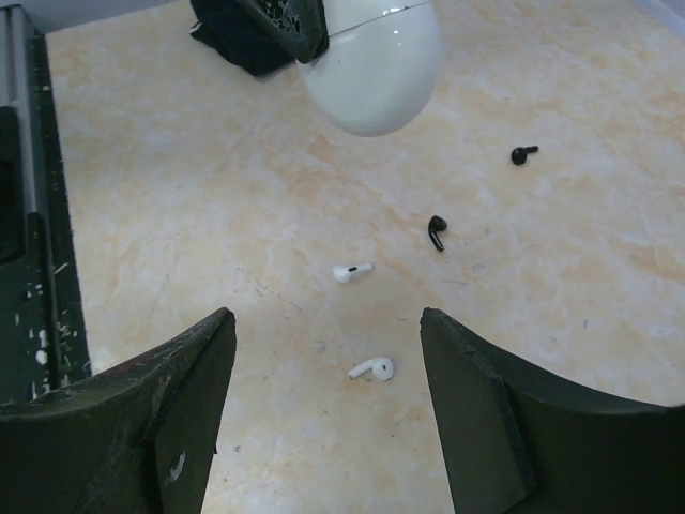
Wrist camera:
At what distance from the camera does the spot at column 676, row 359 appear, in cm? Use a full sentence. From the viewpoint of this photo, the spot at column 676, row 359 is 30.8 centimetres away.
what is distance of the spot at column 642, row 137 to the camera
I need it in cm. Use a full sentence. Measured from the camera, the spot at column 642, row 137 is 41.8 centimetres away.
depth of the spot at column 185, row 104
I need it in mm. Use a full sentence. The distance from the camera to the spot at column 185, row 104 is 452 millimetres.
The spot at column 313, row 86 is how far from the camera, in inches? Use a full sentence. The distance from the camera to the spot at column 313, row 86 is 5.3 inches.
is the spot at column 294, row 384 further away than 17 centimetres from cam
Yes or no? Yes
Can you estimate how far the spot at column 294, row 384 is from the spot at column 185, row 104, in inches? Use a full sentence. distance from the spot at column 185, row 104 to the spot at column 294, row 384 is roughly 12.9 inches
